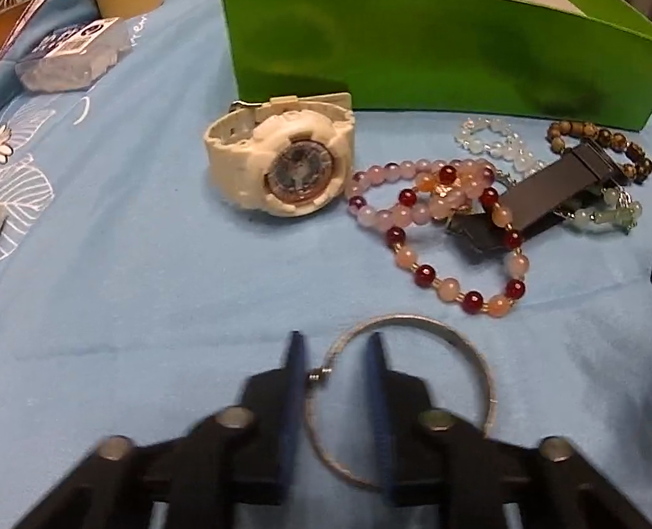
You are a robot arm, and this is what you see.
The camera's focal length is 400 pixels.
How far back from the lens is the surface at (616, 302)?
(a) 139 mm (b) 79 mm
(a) 139 mm
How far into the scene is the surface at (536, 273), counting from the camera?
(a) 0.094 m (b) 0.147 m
(b) 0.147 m
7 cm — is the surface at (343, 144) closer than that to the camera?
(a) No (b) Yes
(a) No
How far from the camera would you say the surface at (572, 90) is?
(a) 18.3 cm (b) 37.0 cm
(a) 18.3 cm
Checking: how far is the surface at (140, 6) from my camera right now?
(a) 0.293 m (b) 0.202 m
(a) 0.293 m
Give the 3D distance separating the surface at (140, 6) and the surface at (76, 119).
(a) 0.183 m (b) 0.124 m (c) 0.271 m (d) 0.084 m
(a) 0.183 m
